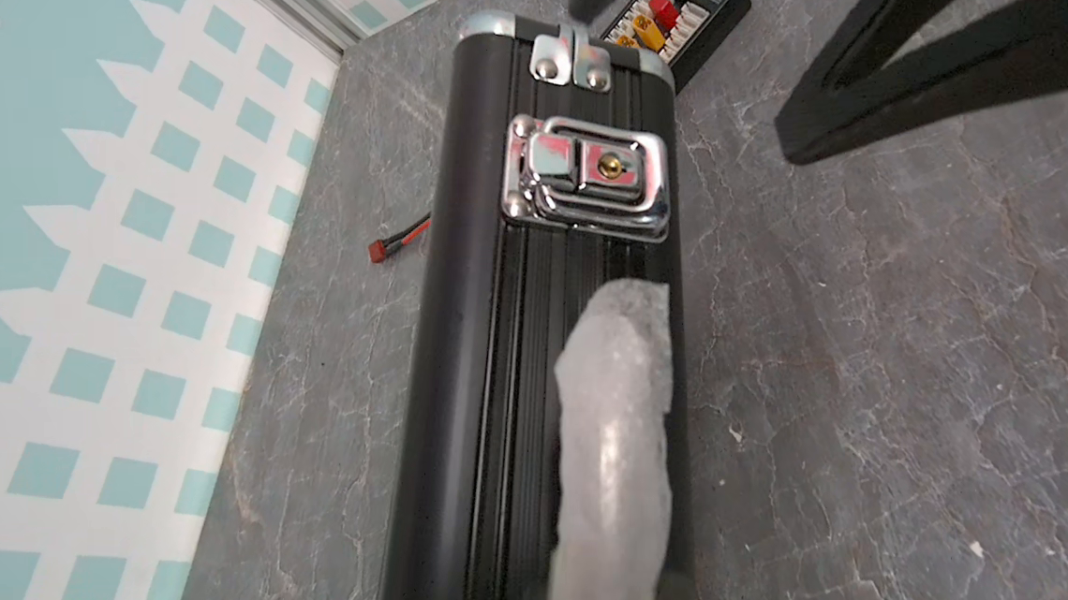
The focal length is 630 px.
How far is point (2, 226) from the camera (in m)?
0.415
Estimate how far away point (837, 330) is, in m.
0.271
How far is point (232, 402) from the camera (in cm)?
51.7
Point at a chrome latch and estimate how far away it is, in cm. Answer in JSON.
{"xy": [582, 172], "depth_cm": 13.6}
